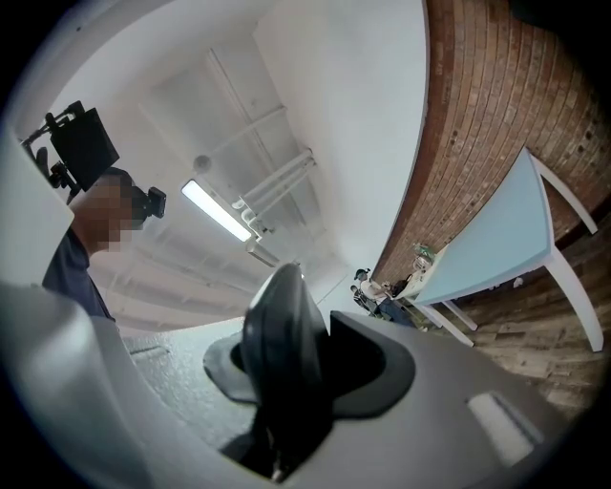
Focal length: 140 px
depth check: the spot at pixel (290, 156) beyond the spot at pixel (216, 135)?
Yes
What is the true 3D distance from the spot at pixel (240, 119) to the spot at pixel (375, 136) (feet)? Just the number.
5.2
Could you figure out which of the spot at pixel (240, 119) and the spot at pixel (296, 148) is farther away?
spot at pixel (296, 148)
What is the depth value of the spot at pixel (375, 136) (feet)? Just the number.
3.2
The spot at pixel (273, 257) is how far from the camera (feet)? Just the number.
8.9
